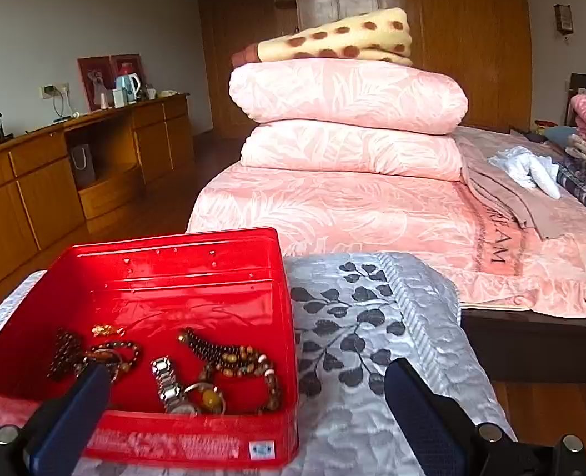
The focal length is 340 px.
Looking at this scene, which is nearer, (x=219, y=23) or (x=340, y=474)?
(x=340, y=474)

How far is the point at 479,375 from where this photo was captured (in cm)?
24.8

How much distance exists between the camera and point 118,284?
366 millimetres

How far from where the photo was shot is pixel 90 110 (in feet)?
7.09

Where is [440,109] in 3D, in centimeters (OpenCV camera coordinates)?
(38.8, -33.3, 78.5)

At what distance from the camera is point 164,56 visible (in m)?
2.98

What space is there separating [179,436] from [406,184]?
0.82 metres

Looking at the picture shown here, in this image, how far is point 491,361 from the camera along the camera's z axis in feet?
2.44

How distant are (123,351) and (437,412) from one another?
0.29 meters

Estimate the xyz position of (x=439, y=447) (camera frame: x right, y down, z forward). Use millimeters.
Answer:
(41, 54, 73)

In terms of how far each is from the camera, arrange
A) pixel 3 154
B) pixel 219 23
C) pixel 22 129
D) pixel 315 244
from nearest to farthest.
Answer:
1. pixel 315 244
2. pixel 3 154
3. pixel 22 129
4. pixel 219 23

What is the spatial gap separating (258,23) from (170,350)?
4015 millimetres

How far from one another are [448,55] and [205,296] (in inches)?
132.85

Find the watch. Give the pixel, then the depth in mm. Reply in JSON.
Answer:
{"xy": [170, 386], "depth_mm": 236}

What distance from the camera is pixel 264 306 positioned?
0.35 meters

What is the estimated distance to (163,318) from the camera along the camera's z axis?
327mm

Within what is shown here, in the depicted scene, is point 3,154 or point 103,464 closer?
point 103,464

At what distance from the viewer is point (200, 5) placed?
3.40 meters
